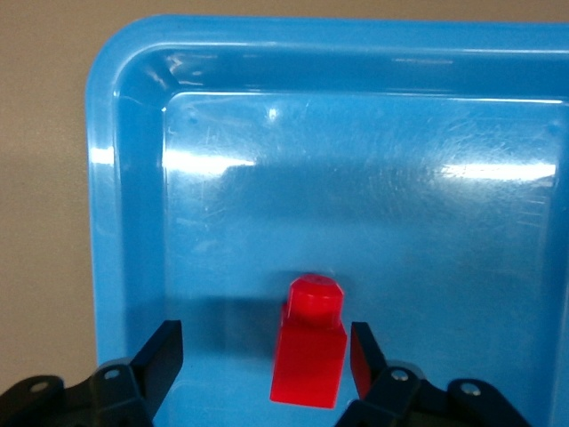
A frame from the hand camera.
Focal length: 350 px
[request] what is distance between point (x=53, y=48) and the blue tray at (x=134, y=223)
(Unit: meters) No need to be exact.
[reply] 0.10 m
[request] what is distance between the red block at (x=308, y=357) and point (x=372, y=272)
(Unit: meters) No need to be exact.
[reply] 0.06 m
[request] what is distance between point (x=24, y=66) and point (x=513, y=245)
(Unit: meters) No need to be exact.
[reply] 0.26 m
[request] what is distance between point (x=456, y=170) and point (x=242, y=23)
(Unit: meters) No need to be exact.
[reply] 0.12 m
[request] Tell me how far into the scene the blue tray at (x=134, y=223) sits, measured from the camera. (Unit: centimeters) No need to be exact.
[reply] 16 cm
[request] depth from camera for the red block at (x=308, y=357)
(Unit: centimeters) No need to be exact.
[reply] 16 cm
